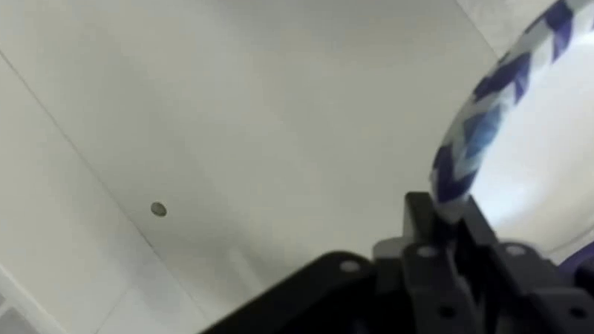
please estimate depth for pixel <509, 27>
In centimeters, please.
About 28.3cm.
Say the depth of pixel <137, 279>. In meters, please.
About 0.449m from the camera.
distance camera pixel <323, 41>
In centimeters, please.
Roughly 32.4cm.
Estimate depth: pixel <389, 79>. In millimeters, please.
That's 325mm.
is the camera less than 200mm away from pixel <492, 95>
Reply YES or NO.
YES.
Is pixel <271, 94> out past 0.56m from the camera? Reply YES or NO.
NO.
